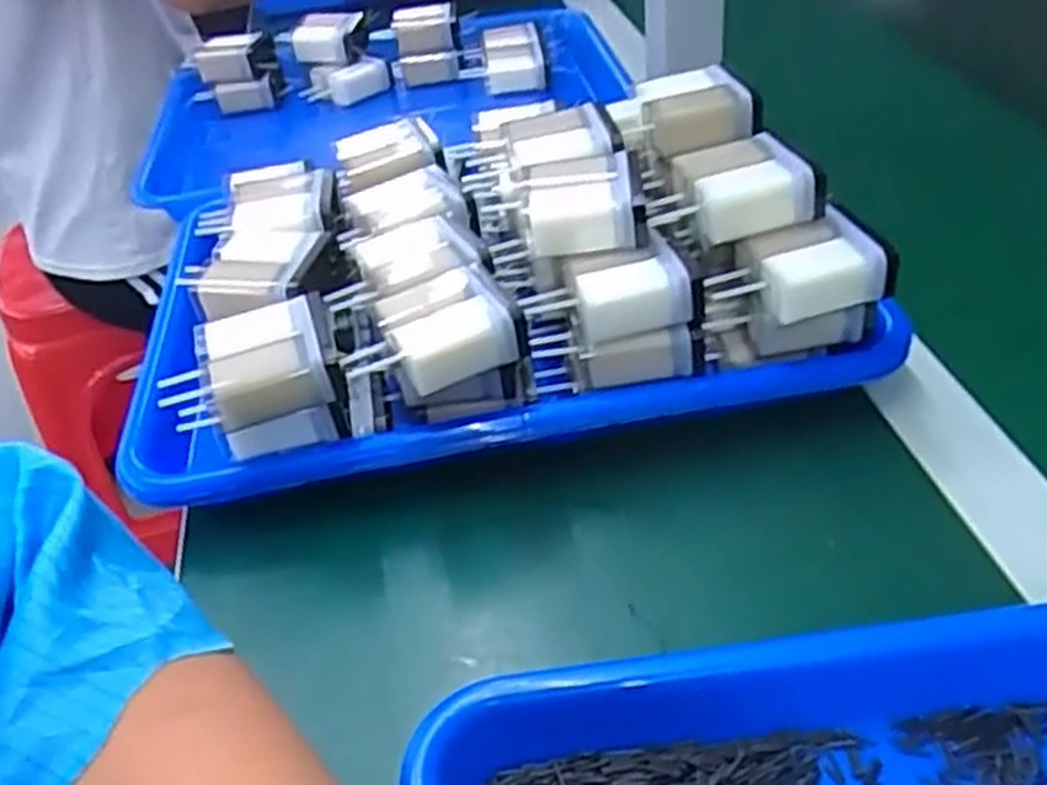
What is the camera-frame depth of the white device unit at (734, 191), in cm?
37.2
